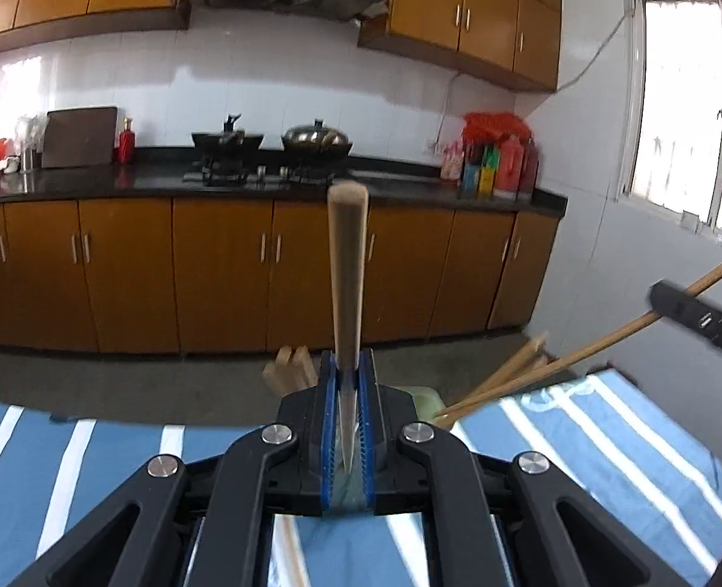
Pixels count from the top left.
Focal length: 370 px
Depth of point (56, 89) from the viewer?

1.15 meters.

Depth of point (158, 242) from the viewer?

1.21 meters.

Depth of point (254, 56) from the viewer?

1.48 meters.

